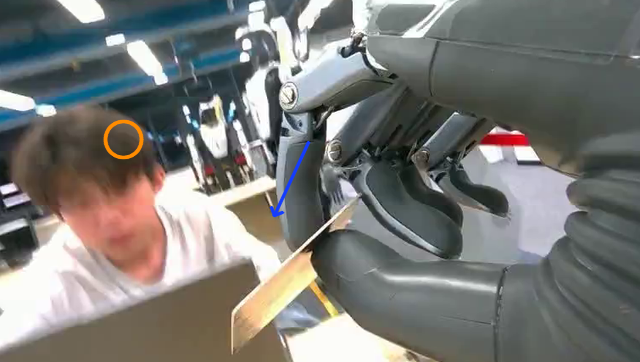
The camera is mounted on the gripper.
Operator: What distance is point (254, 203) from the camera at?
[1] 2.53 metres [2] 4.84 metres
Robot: 1
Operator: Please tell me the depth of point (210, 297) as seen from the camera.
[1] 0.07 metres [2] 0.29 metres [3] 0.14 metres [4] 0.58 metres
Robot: 2
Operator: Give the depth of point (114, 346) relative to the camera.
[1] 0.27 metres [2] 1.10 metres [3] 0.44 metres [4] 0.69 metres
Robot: 1
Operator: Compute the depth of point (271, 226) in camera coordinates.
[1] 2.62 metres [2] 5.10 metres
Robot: 1
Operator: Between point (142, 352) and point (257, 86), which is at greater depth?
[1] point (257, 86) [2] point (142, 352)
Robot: 1
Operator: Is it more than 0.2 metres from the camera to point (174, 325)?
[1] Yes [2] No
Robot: 1
